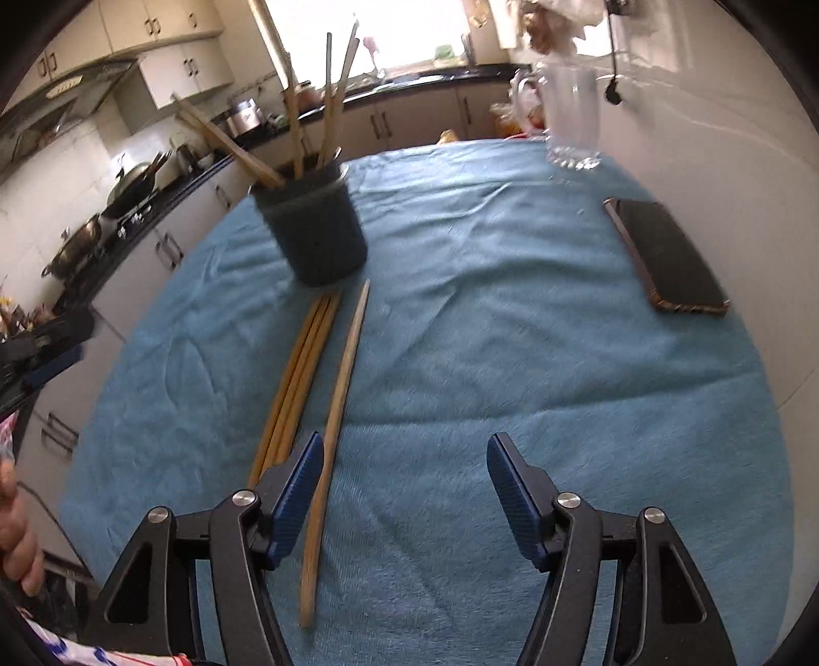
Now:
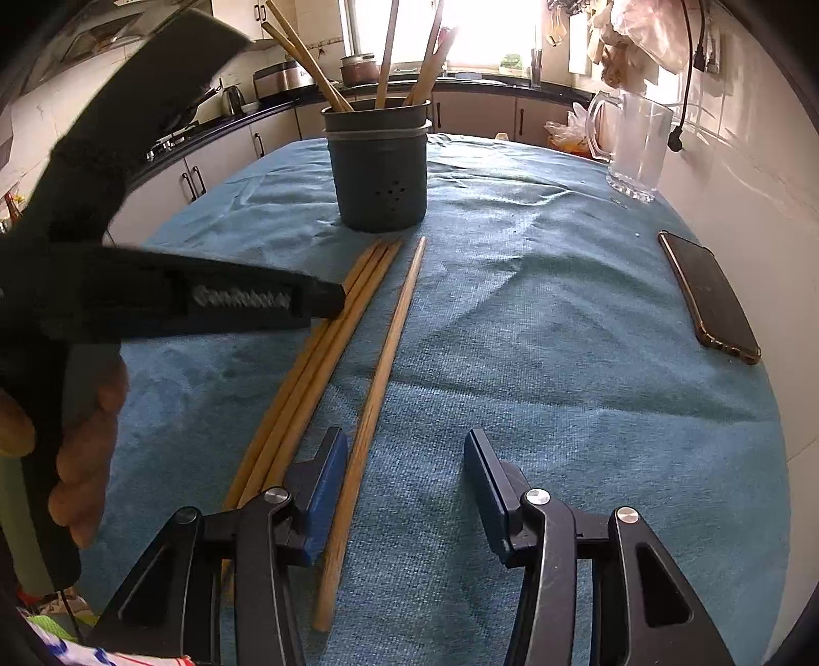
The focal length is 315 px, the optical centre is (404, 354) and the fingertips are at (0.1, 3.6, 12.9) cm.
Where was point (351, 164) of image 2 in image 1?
[287, 233]
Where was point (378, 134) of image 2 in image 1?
[303, 199]
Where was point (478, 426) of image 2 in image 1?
[422, 451]
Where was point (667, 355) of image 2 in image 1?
[614, 338]
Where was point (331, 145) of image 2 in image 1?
[266, 218]
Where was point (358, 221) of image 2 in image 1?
[307, 278]
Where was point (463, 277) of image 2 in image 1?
[404, 311]
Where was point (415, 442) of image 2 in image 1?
[372, 473]
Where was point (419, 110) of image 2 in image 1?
[333, 165]
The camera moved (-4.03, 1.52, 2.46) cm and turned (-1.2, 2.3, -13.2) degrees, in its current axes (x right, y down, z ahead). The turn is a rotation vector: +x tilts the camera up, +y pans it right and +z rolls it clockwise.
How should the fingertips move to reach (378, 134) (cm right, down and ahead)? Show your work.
In image 1: (303, 199)
Lens distortion: too large to triangulate
Estimated depth ~ 17.0 cm
Right of the camera ~ -1.7 cm
Down from the camera ~ -14.5 cm
Offset = (right, down, depth) - fingertips = (-1.7, -14.5, 17.0) - (0.1, 3.6, 12.9) = (-1.8, -18.1, 4.1) cm
Between the fingers? no
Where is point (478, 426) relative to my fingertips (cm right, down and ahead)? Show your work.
In image 1: (422, 451)
Lens distortion: small
With the camera's turn undone = (422, 451) rotated by (1.2, -2.3, 13.2) degrees = (388, 444)
Parallax in x = 388 - 478 = -90 px
Pixels from centre = 388 - 404 = -16 px
Depth = (focal length * move right - pixels from centre * move ahead) / parallax = (315 * (-4.03) - (-16) * 2.46) / (-90) = (-1269.45 - (-39.36)) / (-90) = -1230.09 / (-90) = 13.7 cm
Right of the camera ~ 3.4 cm
Down from the camera ~ 3.3 cm
Offset = (right, down, depth) - fingertips = (3.4, 3.3, 13.7) - (0.1, 3.6, 12.9) = (3.3, -0.3, 0.8) cm
Between the fingers? maybe
